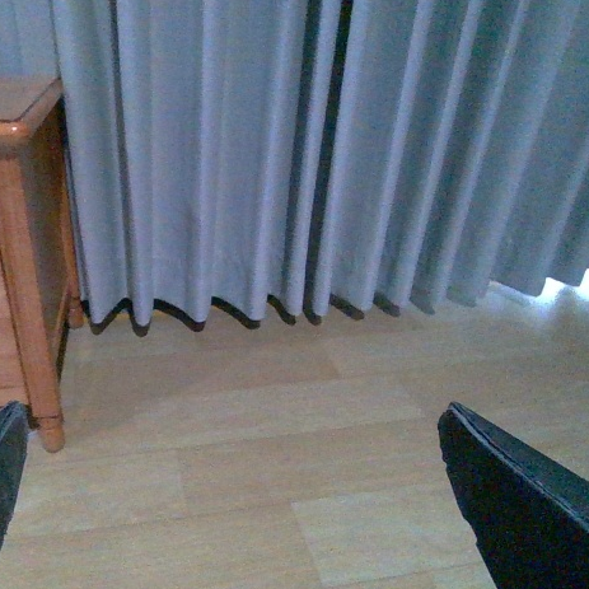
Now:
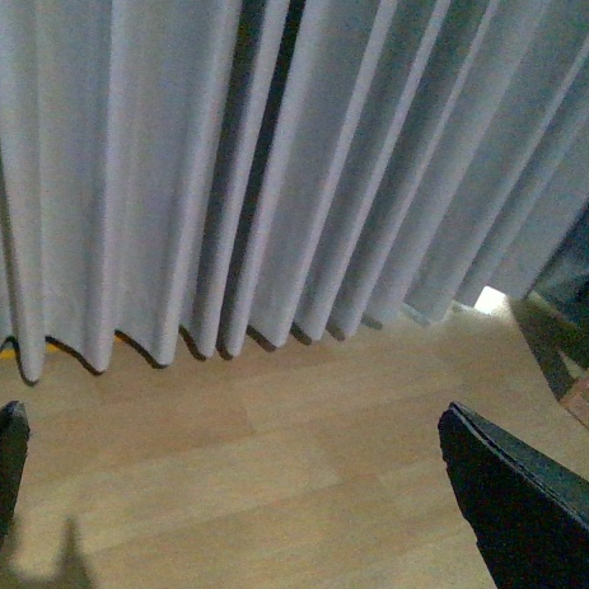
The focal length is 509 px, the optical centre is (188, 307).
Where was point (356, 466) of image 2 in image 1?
hidden
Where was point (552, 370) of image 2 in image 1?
out of view
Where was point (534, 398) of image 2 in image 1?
out of view
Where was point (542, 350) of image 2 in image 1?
out of view
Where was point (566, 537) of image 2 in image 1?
on the gripper
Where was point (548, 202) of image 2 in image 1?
out of view
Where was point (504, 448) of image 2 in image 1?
on the gripper
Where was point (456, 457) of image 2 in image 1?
on the gripper
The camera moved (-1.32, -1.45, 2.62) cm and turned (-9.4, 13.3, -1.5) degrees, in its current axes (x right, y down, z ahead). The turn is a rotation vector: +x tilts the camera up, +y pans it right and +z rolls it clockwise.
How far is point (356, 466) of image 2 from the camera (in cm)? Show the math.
Match in image 1: hidden, so can't triangulate
Estimated depth: about 85.8 cm
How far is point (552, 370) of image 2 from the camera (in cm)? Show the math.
Match in image 1: out of view, so can't triangulate
Estimated depth: about 111.3 cm
